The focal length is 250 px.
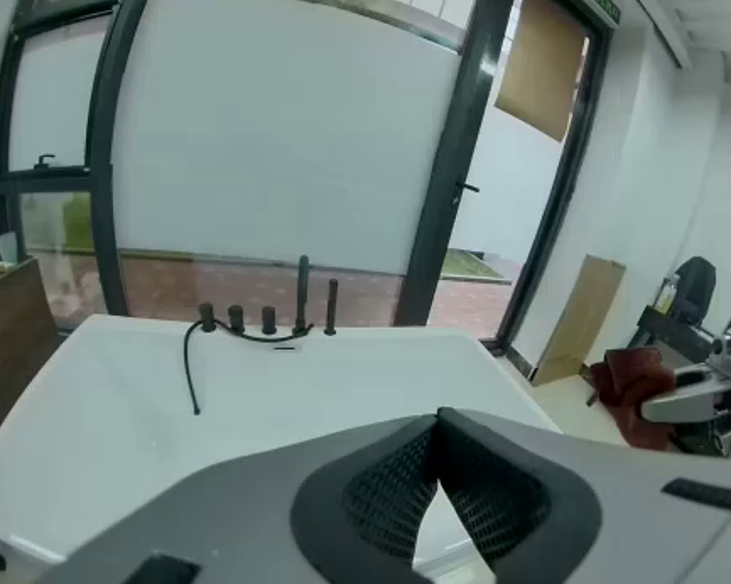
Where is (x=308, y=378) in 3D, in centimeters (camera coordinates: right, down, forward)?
(-20.3, 29.5, 87.2)

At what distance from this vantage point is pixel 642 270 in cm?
112.8

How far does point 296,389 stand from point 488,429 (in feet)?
2.922

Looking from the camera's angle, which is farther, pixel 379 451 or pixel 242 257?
pixel 242 257

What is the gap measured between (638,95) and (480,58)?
105.0 centimetres

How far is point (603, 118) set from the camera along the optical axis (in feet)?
3.069

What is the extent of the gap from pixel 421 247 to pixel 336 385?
31.01 inches

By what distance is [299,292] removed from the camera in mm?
793

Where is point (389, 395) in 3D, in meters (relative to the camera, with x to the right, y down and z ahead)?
(0.080, 0.406, 0.957)

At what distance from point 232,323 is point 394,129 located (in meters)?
1.011

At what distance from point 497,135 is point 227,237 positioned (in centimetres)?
140.9

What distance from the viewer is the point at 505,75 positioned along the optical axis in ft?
3.012

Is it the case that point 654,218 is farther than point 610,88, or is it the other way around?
point 654,218

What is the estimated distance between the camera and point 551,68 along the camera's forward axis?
2.930 ft

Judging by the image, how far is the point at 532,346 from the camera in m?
1.517

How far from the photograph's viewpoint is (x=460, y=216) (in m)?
1.258

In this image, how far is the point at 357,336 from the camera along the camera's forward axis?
88.4cm

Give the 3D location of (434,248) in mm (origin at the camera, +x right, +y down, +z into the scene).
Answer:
(358, -230, 1296)

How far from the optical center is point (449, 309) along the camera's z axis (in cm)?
184.8

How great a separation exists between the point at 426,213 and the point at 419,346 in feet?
2.218

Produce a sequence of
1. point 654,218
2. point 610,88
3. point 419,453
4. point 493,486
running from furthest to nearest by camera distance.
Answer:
1. point 654,218
2. point 610,88
3. point 419,453
4. point 493,486

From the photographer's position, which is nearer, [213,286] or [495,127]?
[495,127]

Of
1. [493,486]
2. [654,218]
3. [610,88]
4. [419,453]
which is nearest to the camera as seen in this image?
[493,486]
